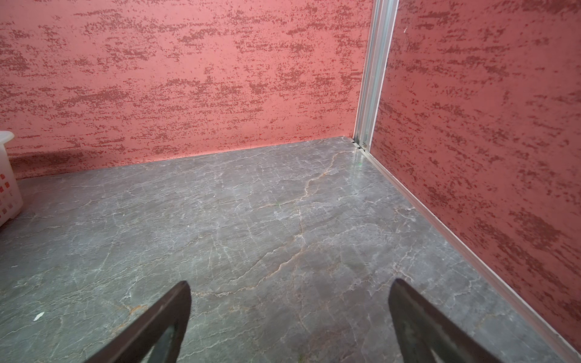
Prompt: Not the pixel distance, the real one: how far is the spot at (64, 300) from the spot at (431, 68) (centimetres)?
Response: 54.7

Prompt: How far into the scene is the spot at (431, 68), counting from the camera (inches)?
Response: 12.6

